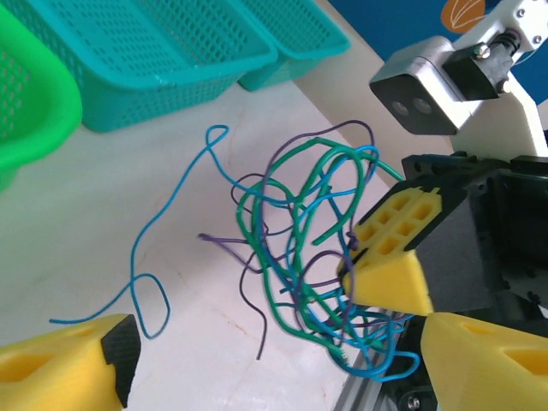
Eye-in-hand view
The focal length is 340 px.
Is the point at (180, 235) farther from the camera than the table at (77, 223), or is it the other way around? the point at (180, 235)
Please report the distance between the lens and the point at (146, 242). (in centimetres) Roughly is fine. approximately 31 centimetres
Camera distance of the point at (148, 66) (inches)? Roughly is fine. approximately 17 inches
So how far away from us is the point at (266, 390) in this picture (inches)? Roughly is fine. approximately 12 inches
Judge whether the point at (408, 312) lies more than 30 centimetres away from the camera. no
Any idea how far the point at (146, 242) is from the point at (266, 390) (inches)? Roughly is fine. approximately 7 inches
